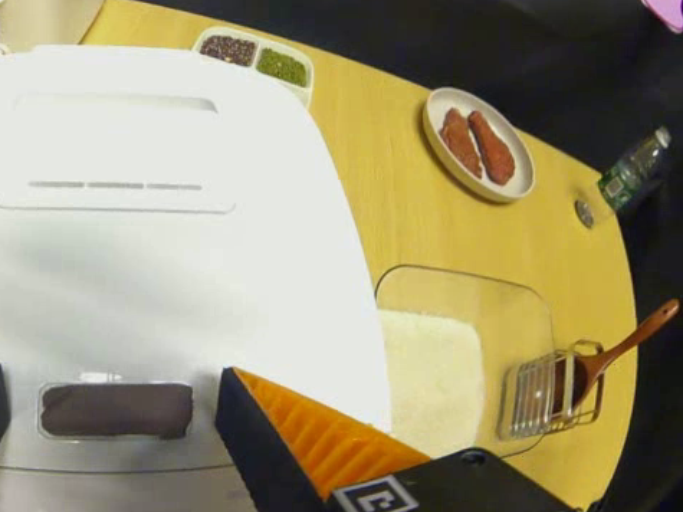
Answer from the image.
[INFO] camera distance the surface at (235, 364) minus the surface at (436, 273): -29.4 centimeters
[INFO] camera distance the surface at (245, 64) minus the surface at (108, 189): 31.6 centimeters
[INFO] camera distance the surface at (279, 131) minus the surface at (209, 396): 7.1 centimeters
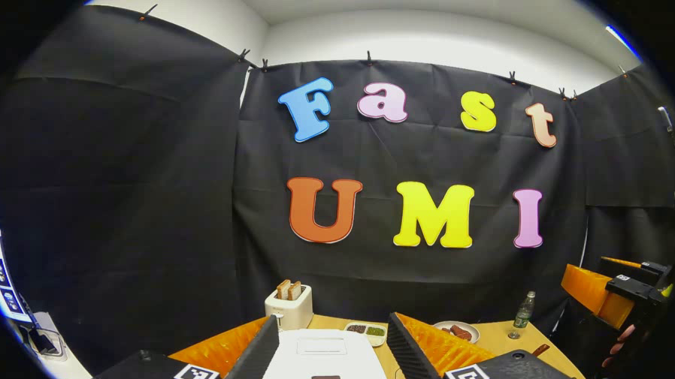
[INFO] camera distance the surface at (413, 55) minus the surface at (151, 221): 37.1 centimeters
